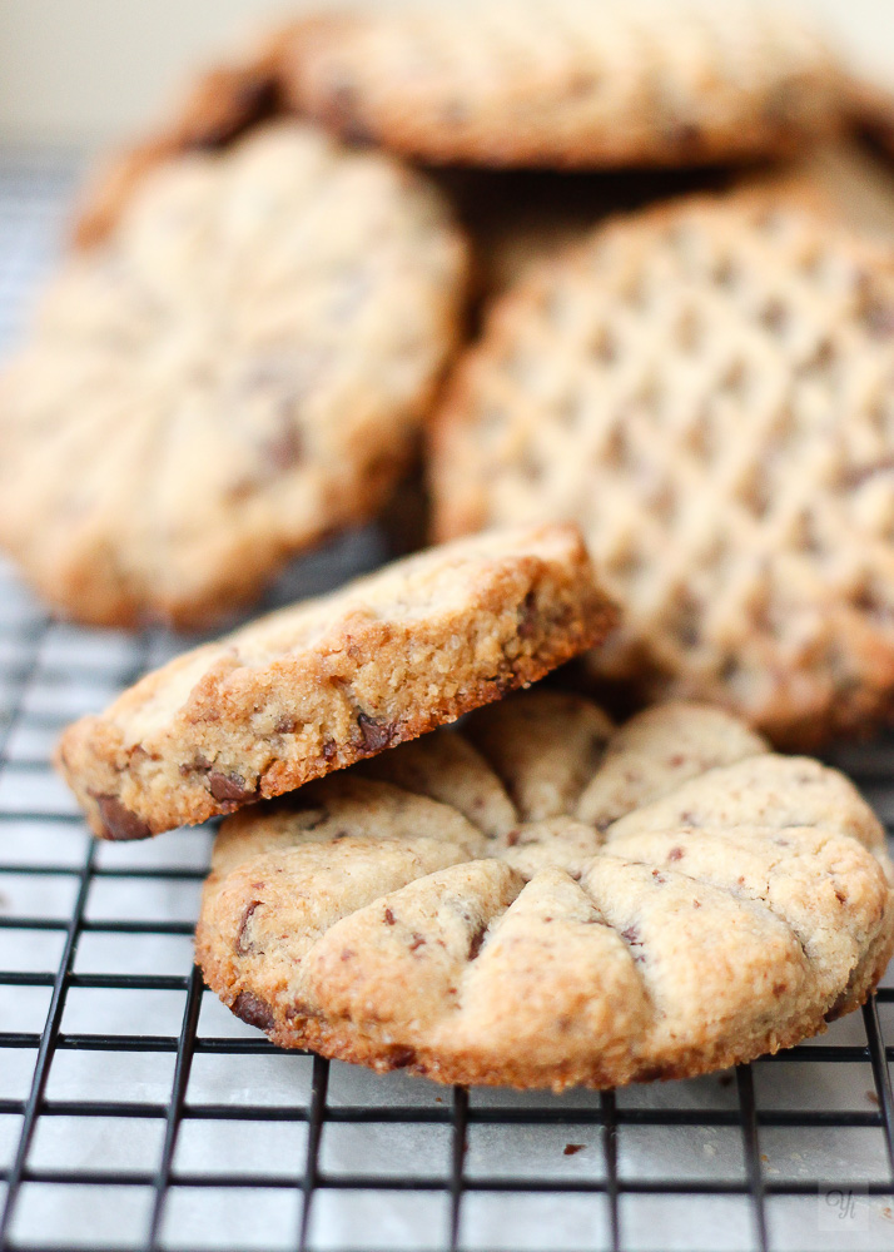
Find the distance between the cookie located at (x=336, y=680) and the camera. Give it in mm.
194
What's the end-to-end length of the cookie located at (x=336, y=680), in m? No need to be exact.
0.06
